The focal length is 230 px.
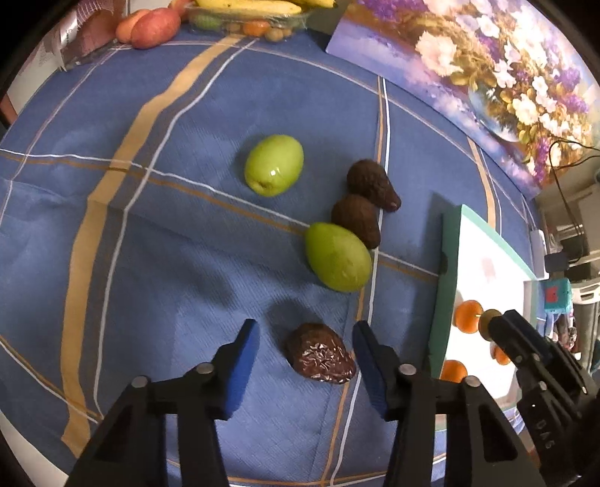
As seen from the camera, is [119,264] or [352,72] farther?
[352,72]

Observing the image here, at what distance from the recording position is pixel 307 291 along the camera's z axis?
162 mm

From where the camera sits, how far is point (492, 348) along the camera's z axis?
21.7 centimetres

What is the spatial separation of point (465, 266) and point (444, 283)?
0.064 metres

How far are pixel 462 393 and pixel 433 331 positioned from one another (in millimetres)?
140

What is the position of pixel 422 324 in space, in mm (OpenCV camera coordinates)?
(110, 57, 188)

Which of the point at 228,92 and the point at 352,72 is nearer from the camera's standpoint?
the point at 228,92

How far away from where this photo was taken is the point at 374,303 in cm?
17.7

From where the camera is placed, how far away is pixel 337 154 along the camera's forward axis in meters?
0.191

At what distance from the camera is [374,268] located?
183 mm

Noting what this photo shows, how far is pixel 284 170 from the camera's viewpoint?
0.472 feet

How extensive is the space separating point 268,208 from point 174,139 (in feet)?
0.347

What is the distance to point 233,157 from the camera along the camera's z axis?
163 mm

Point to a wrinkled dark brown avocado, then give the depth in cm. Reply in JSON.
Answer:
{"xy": [318, 354], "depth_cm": 12.9}

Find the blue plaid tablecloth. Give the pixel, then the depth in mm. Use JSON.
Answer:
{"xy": [157, 262], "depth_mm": 135}

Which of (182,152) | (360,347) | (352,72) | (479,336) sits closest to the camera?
(360,347)

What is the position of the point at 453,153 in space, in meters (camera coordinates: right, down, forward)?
(0.219, -0.160, 0.256)

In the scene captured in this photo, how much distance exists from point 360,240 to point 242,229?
0.268 ft

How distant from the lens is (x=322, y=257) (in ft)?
0.473
